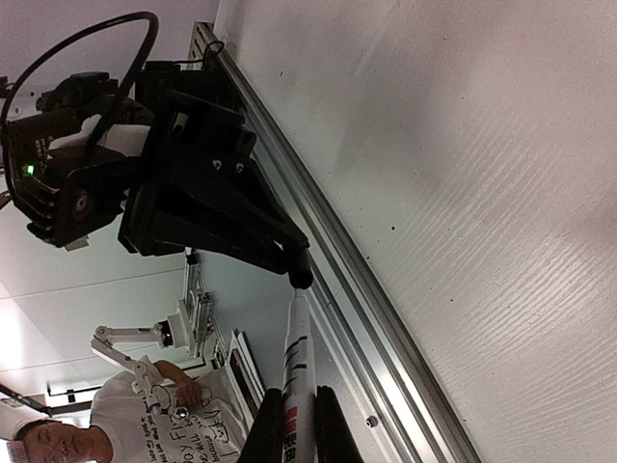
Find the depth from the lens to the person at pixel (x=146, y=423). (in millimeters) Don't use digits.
Eight hundred eight millimetres.
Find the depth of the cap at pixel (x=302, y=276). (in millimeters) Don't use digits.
One hundred fifty-five millimetres.
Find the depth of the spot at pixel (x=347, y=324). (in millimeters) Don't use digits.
Three hundred one millimetres.
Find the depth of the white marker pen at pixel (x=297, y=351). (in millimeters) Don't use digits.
One hundred six millimetres.
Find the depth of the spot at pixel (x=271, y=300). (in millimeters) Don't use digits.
Four hundred fifty-one millimetres.
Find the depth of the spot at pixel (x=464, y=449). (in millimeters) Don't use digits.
One hundred ninety-seven millimetres.
